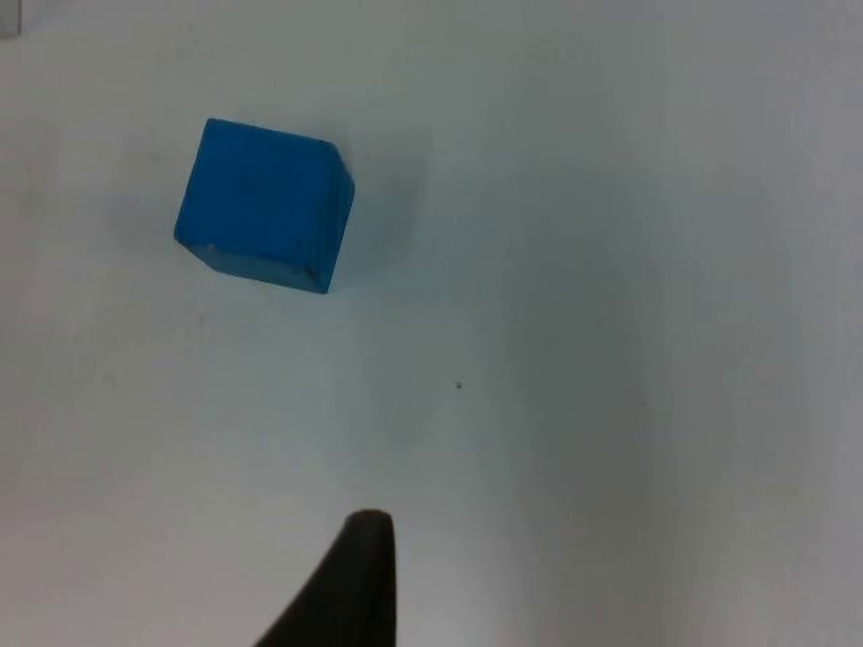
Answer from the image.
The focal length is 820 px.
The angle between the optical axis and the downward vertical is 12 degrees.
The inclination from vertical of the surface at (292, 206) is 88 degrees.
